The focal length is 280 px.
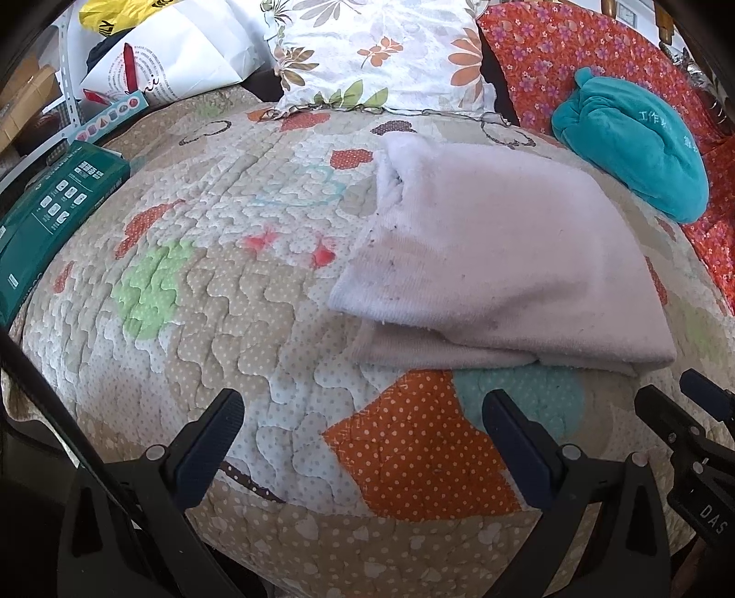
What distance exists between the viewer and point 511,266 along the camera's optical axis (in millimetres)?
128

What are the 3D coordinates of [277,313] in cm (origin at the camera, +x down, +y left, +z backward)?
(0.3, 5.1, -16.4)

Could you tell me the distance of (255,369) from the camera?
143 mm

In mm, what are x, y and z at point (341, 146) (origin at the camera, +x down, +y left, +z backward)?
(-212, 29, -328)

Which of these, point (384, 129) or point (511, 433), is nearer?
point (511, 433)

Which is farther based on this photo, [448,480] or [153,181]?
[153,181]

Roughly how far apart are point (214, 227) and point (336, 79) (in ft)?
1.287

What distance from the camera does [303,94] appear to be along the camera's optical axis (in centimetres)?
40.1

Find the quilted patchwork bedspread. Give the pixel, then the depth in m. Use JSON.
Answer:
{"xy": [220, 322], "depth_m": 0.160}

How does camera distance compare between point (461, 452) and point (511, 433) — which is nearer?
point (511, 433)

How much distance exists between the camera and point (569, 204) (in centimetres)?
15.6

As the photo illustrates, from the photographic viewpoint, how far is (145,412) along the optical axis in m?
0.128

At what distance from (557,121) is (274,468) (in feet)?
2.255

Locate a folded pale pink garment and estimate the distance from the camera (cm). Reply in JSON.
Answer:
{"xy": [496, 257], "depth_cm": 13.1}

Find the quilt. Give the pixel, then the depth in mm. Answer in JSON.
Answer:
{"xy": [220, 294], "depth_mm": 172}

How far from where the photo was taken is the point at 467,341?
12.9 centimetres

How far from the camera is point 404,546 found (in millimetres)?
100

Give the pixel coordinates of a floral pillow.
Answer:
(377,50)

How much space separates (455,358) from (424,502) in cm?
7.4

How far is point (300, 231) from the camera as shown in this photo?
21.3cm

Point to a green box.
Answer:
(50, 207)

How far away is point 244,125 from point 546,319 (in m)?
0.541
